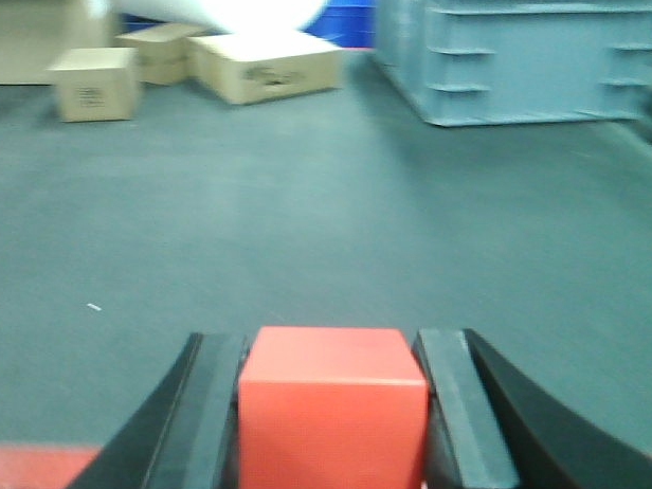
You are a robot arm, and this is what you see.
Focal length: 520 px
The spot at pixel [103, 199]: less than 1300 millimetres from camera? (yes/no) Yes
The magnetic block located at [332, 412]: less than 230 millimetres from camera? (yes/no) Yes
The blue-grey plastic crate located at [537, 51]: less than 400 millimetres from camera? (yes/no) No
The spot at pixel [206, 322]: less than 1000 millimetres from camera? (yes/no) Yes
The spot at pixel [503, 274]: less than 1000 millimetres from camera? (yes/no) Yes
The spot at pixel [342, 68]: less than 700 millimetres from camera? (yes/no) No
